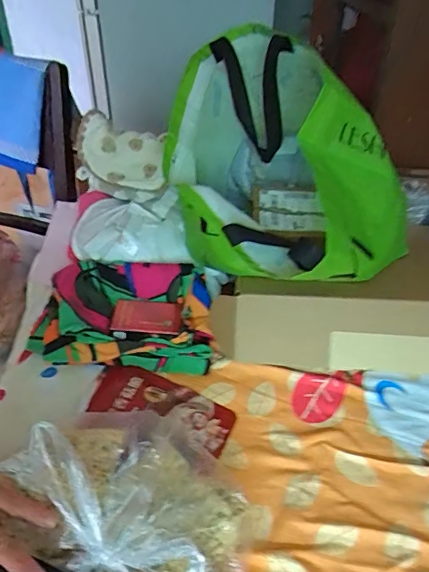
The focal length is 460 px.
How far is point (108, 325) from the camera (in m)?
0.550
